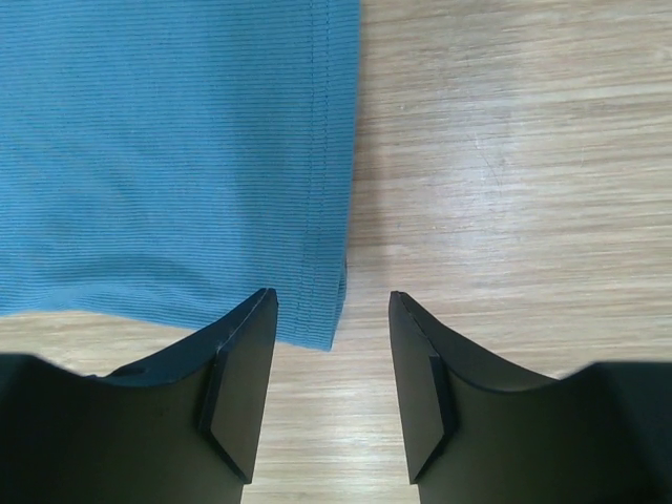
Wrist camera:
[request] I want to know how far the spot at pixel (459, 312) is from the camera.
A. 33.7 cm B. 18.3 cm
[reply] B
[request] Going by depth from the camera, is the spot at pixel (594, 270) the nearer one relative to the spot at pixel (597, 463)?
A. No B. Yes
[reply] A
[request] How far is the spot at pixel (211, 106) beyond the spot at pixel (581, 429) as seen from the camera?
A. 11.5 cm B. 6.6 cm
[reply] A
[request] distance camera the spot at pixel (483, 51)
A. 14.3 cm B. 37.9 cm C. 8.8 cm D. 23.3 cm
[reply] A
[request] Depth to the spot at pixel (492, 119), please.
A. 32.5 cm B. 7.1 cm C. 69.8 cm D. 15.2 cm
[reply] D
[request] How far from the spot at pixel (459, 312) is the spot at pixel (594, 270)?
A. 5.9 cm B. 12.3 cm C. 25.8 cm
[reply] A
